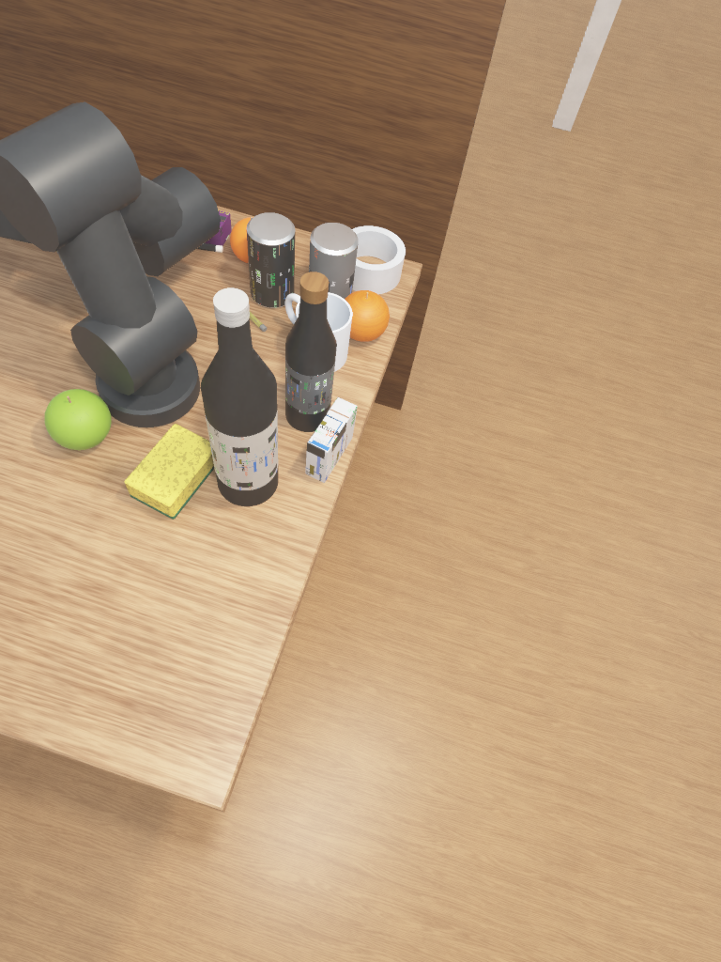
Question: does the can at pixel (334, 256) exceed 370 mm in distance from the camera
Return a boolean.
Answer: true

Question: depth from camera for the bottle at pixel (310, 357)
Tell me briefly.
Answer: 729 mm from the camera.

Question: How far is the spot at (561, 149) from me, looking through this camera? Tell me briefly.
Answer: Estimated at 2536 mm.

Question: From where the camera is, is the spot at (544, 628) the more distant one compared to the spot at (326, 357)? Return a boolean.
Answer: true

